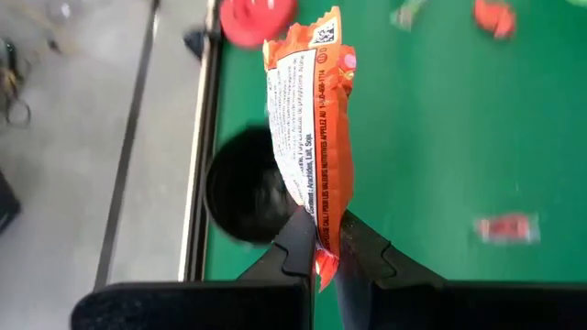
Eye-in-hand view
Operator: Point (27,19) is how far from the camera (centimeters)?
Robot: 229.6cm
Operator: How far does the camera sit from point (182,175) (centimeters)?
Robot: 150.2cm
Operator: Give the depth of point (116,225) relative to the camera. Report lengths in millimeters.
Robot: 1546mm
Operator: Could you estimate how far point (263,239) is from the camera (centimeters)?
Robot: 35.2cm
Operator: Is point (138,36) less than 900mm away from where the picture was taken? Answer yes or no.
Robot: no
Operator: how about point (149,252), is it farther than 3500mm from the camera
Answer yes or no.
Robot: no
